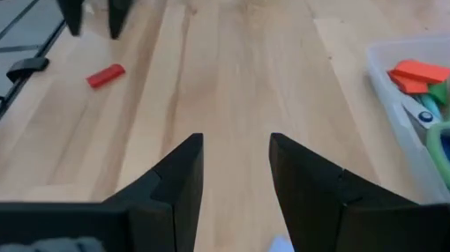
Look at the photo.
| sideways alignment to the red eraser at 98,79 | Left 15.7 cm |
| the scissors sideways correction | Right 18.0 cm |
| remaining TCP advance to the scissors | 10.3 cm |
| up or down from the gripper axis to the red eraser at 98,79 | Down |
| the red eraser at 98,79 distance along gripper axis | 26.6 cm |
